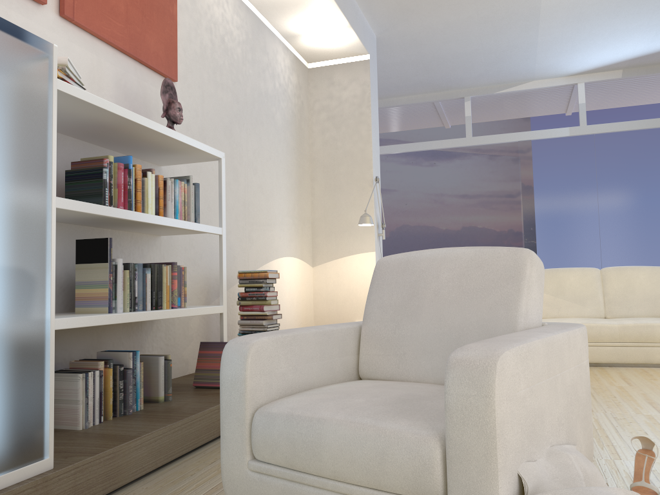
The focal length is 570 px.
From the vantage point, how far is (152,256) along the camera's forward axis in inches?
138

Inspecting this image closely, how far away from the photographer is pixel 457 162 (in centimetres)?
1419

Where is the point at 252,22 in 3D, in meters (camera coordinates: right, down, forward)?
(-0.68, -1.99, 5.06)

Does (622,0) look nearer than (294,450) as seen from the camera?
No

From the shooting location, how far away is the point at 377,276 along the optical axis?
2238 millimetres

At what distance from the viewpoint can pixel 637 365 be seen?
15.6ft

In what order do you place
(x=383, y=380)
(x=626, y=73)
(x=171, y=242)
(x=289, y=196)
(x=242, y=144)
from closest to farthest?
1. (x=383, y=380)
2. (x=171, y=242)
3. (x=242, y=144)
4. (x=289, y=196)
5. (x=626, y=73)

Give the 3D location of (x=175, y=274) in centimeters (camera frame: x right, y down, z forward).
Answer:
(-82, 14, 302)

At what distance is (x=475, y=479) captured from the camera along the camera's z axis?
4.17 feet

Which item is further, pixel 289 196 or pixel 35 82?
pixel 289 196

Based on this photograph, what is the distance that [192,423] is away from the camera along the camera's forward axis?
256 cm

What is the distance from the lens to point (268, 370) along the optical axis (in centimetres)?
180

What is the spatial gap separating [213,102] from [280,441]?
324cm

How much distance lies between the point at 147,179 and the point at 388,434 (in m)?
1.94

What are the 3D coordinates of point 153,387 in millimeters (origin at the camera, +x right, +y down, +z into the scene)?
(-893, 708, 2885)

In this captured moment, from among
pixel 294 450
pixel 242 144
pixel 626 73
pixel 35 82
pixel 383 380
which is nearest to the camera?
pixel 294 450

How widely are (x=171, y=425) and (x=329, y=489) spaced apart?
1113 millimetres

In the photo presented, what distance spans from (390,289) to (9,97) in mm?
1416

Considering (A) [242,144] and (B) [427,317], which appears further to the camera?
(A) [242,144]

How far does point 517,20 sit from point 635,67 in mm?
2555

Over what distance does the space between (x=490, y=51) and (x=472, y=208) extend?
750cm

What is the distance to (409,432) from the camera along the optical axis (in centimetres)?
140

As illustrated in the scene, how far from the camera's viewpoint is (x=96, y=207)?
240 centimetres
